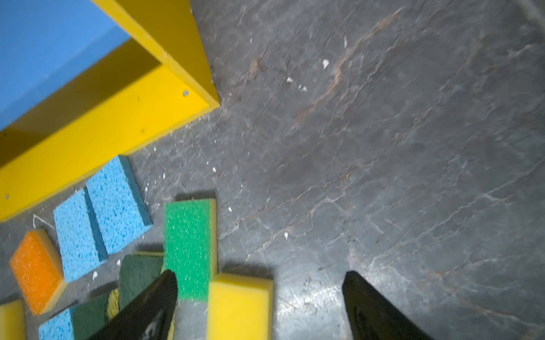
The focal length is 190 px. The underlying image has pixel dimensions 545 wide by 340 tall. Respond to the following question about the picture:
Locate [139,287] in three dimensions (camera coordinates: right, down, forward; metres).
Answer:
(-0.159, 0.146, 0.252)

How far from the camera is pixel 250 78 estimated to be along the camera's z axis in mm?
268

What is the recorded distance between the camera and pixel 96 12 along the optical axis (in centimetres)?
15.1

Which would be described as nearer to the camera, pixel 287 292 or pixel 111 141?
pixel 287 292

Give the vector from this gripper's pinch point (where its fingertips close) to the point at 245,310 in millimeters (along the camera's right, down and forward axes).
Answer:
(-15, 92, 112)

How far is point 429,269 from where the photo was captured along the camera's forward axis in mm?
187

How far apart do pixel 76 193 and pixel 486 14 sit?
585 mm

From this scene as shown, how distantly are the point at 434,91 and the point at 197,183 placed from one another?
301mm

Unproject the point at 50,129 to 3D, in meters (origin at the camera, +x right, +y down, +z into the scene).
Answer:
(-0.393, -0.073, 0.357)

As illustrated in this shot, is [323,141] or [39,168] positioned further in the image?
[39,168]

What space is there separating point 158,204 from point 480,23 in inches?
17.21

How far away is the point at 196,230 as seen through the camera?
24.1 cm

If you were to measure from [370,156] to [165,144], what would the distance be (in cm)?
28.4

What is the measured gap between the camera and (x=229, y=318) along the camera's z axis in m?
0.211

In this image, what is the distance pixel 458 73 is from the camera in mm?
200

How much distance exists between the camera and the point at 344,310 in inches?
8.01

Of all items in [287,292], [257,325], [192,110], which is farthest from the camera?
[192,110]

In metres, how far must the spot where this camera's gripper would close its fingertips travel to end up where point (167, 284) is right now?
0.041

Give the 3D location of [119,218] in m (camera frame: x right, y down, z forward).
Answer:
(-0.208, 0.067, 0.283)

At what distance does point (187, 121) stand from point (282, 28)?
182mm

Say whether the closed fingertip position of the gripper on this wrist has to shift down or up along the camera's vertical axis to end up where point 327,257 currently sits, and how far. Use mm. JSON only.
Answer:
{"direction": "down", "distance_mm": 42}

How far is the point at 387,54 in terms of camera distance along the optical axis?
0.222 m

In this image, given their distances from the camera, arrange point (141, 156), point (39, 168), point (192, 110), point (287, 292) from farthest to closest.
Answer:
point (39, 168)
point (141, 156)
point (192, 110)
point (287, 292)

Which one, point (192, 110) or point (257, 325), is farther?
point (192, 110)

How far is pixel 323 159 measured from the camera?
22.8 centimetres

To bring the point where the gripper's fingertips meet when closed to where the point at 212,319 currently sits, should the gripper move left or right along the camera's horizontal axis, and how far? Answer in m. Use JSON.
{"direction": "left", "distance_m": 0.054}

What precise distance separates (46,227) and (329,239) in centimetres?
49.0
